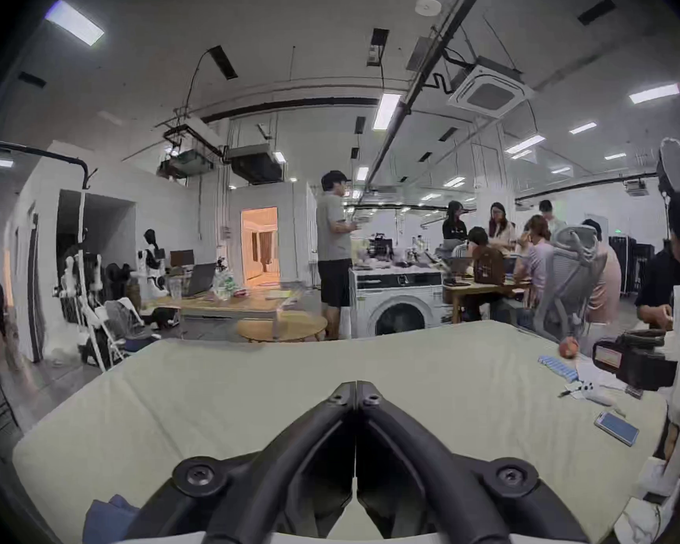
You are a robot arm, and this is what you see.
What's the camera's distance to point x=463, y=117 in cm? Roughly is fine. Don't use digits.
=> five hundred three centimetres
What's the camera's distance to point x=469, y=432 in cm? Roughly is fine. Don't use digits.
=> thirty-six centimetres
What's the camera's distance to point x=496, y=112 in cm? Roughly is fine. Don't use digits.
=> two hundred thirty-nine centimetres
What's the camera's distance to point x=423, y=142 in cm? Roughly is fine. Don't use digits.
=> six hundred ninety-four centimetres
